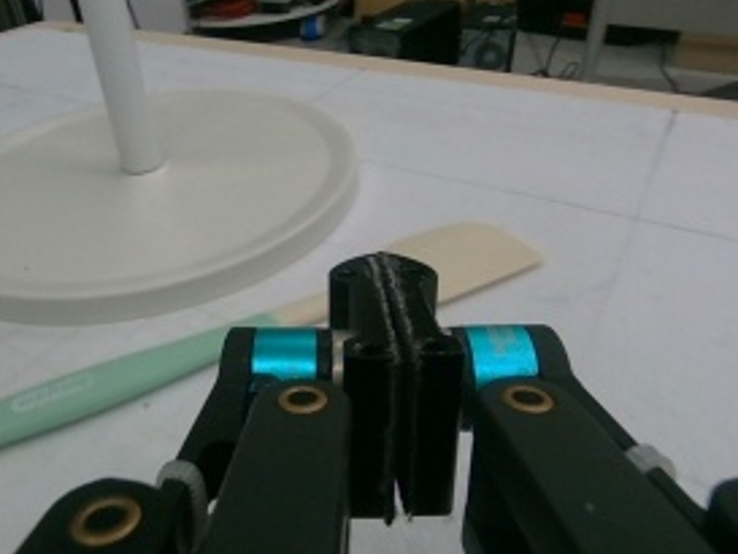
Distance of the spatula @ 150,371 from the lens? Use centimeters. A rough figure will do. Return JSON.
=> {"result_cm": 18}
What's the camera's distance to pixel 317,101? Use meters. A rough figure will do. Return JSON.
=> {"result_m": 0.38}
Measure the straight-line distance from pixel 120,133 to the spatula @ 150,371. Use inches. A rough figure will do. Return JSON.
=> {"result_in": 5}
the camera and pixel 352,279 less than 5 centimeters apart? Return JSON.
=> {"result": false}
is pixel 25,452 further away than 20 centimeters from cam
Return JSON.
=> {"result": false}
